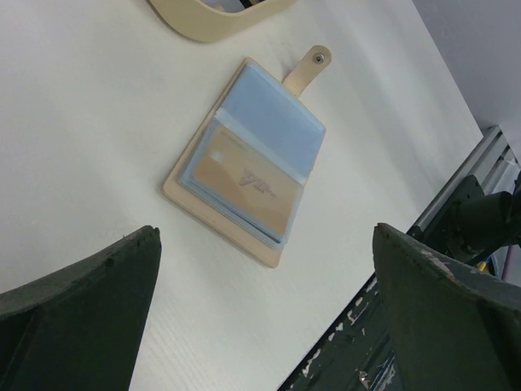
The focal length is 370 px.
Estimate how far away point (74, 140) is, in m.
0.223
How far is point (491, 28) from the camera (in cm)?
61.1
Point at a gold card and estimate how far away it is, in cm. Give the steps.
Location: (240, 175)
Endpoints: (203, 148), (291, 213)
Apparent size = √((291 − 203)² + (213 − 148)²) = 109 px
Physical size ≈ 8.7 cm
Distance from the camera = focal length × physical size ÷ apparent size = 370 × 8.7 ÷ 109 = 29.5 cm
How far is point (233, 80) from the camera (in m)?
0.310
